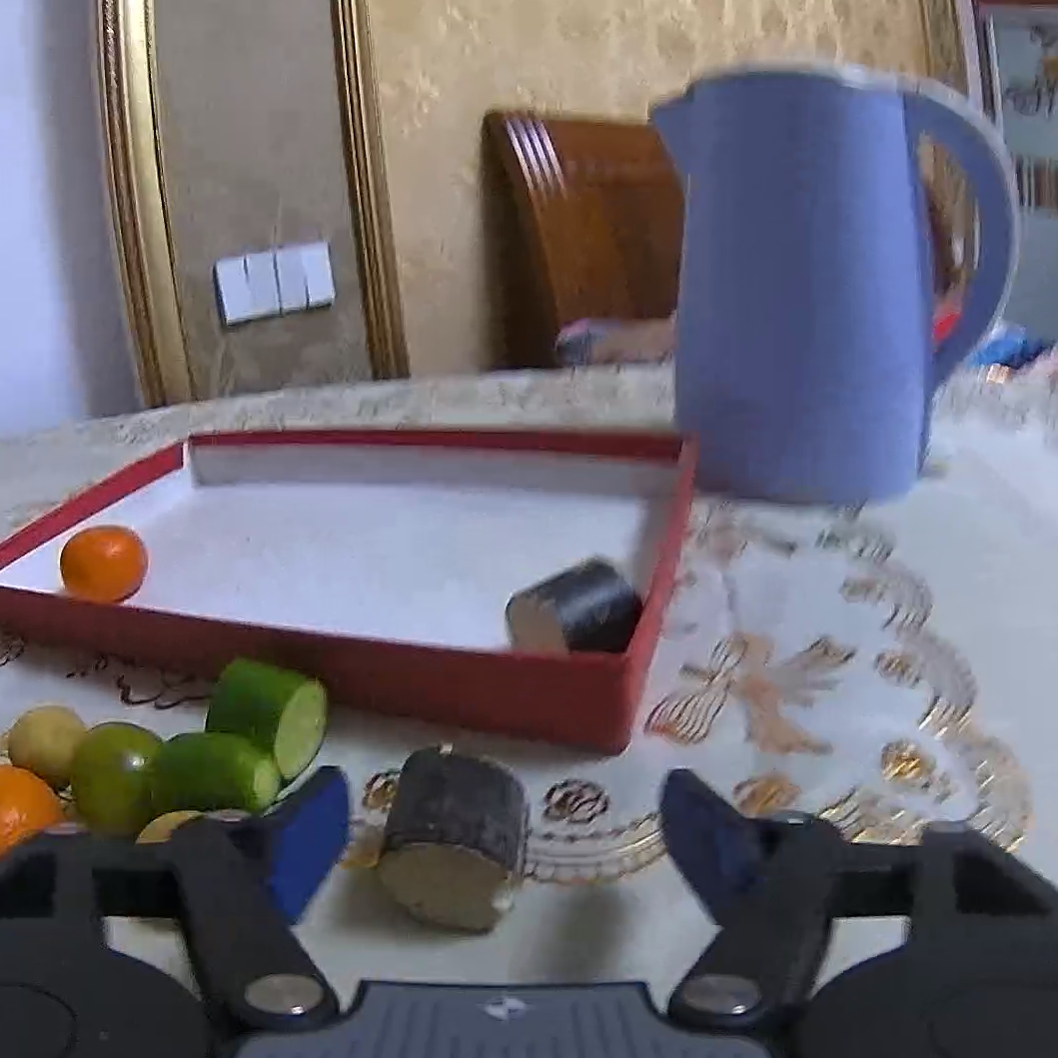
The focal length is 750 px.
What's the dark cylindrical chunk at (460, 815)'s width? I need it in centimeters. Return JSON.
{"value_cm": 2.8}
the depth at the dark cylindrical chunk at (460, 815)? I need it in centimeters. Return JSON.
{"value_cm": 13.7}
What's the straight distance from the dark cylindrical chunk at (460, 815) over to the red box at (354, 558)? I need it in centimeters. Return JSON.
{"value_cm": 22.0}
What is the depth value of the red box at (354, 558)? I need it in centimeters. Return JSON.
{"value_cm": 34.0}
